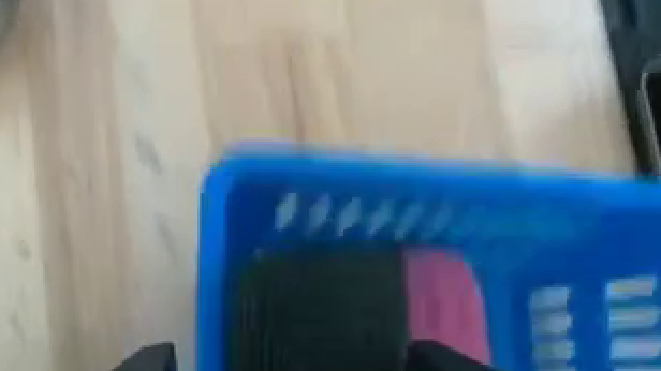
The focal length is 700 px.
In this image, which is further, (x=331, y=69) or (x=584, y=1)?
(x=584, y=1)

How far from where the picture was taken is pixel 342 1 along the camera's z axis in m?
0.21

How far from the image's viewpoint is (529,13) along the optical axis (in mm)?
237

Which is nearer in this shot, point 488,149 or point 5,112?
point 5,112

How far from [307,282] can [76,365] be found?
0.238 feet

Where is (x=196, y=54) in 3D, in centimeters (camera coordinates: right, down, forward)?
(-3.8, -3.6, 19.3)

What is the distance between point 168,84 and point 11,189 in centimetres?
5.0

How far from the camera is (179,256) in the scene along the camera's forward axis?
0.18 meters

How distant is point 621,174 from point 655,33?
5.1 cm

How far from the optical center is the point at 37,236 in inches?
6.49

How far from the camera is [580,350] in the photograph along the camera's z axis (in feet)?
0.61

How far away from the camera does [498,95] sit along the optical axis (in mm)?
225

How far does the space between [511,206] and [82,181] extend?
103mm

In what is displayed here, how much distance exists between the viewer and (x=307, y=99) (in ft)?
0.66

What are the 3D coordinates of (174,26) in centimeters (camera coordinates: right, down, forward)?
(-4.4, -4.4, 19.3)

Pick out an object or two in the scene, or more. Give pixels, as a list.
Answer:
- pink block (447, 309)

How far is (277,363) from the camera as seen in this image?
0.12 metres

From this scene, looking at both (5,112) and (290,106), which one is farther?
(290,106)
